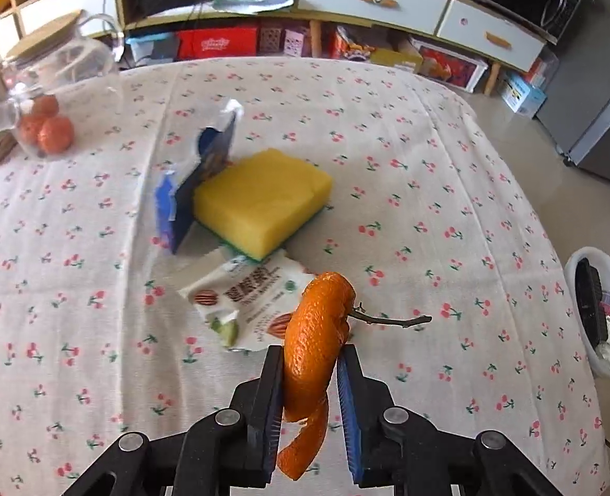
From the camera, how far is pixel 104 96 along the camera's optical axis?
29.1cm

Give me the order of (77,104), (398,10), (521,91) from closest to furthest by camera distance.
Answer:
(77,104), (398,10), (521,91)

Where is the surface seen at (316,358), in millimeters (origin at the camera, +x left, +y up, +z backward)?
(-4, -35, -97)

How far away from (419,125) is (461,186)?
0.092m

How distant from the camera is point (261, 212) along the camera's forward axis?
7.44 inches

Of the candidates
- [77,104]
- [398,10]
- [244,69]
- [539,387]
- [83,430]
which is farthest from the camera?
[398,10]

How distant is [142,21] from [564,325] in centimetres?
114.9

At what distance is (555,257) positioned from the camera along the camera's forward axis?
0.283 m

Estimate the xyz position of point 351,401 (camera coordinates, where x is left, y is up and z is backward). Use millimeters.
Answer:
(-13, -42, -80)

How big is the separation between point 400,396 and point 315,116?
0.886 feet

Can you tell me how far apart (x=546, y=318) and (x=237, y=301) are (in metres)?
0.274

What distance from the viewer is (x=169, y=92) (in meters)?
0.305

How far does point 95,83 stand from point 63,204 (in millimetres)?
138

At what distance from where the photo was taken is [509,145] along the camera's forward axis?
97.4 cm

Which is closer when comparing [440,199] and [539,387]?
[539,387]

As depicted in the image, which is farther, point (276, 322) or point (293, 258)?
point (293, 258)

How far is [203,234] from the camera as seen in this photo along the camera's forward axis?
0.740 feet

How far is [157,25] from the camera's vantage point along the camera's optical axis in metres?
0.747

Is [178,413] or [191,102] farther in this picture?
[191,102]

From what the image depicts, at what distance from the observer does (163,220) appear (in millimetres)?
188

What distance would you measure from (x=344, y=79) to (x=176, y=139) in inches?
8.81

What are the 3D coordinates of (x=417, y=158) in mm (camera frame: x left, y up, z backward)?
(-114, 93, -306)

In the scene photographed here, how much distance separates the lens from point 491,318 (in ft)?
0.735
